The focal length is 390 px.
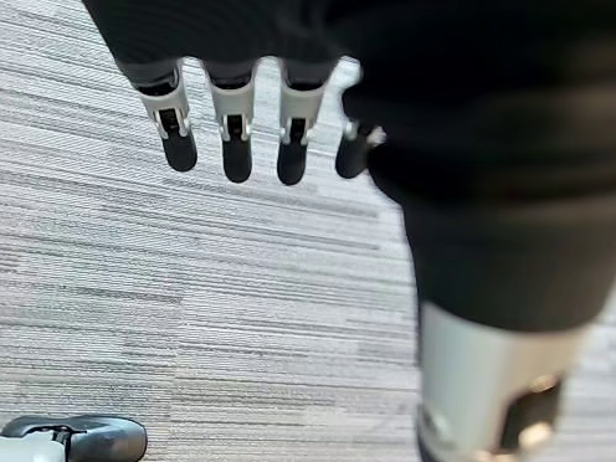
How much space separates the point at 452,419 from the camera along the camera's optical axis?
76mm

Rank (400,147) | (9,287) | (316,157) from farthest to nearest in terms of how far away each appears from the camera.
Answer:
(316,157) > (9,287) > (400,147)

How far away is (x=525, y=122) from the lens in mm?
46

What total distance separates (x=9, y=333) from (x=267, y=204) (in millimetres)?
418

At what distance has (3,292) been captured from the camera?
20.33 inches

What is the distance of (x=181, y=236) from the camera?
62.0 cm

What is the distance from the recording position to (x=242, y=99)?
158mm

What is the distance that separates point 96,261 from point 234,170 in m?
0.454

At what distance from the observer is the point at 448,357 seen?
70 millimetres

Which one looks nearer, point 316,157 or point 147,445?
point 147,445

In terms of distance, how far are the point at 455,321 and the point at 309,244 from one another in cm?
63.0

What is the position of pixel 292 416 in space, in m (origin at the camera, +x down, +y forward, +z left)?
(0.294, 0.609, 0.025)

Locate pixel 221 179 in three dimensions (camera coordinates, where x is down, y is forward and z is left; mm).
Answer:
(-89, 668, 149)

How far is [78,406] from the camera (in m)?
0.517

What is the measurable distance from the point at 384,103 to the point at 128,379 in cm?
60.1

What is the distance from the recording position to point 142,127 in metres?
0.640

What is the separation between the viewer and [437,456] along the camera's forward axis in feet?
0.270

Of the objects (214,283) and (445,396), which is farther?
(214,283)

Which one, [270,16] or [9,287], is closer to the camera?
[270,16]

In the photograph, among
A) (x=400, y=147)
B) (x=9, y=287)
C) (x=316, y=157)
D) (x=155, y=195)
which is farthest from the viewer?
(x=316, y=157)

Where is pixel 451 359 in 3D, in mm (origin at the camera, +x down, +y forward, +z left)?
(23, 69, -25)

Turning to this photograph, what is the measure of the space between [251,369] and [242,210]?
0.263 m

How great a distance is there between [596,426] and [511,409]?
1.014 metres
